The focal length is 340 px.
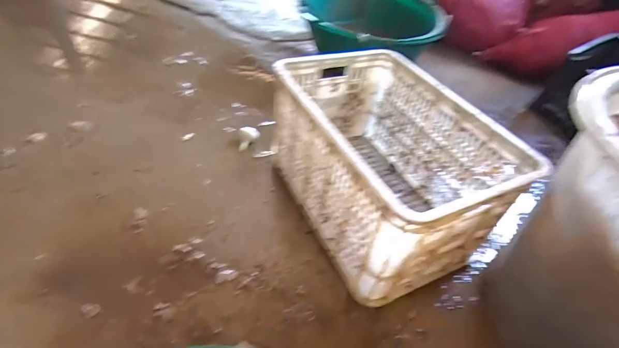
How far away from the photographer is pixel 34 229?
868 millimetres

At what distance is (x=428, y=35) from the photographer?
1156 millimetres

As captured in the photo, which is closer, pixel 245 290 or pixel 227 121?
pixel 245 290

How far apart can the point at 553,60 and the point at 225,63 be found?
1.383 meters

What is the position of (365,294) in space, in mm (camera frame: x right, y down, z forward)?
(110, 239, 677)

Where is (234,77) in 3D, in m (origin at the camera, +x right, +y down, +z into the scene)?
(-0.318, -0.410, 1.448)

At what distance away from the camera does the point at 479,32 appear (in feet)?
5.026

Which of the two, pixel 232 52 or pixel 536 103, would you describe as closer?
pixel 536 103

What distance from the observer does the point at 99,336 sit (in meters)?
0.621

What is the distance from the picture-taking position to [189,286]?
703 mm

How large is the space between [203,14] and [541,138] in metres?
1.453

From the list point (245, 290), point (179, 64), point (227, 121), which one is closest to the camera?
point (245, 290)

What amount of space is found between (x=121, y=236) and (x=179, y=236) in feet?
0.393

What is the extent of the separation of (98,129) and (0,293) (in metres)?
0.544

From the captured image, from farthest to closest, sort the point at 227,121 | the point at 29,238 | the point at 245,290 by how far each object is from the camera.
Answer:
the point at 227,121 > the point at 29,238 > the point at 245,290

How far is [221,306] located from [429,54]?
140.9cm

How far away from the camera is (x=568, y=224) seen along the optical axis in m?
0.528

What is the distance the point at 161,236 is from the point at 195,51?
0.954 meters

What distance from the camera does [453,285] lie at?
75.8 centimetres

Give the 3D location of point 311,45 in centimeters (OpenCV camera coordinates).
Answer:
(0.7, -52.7, 140.5)

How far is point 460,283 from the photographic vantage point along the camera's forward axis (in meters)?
0.755

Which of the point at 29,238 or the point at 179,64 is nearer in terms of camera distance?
the point at 29,238

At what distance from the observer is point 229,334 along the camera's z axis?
0.643m
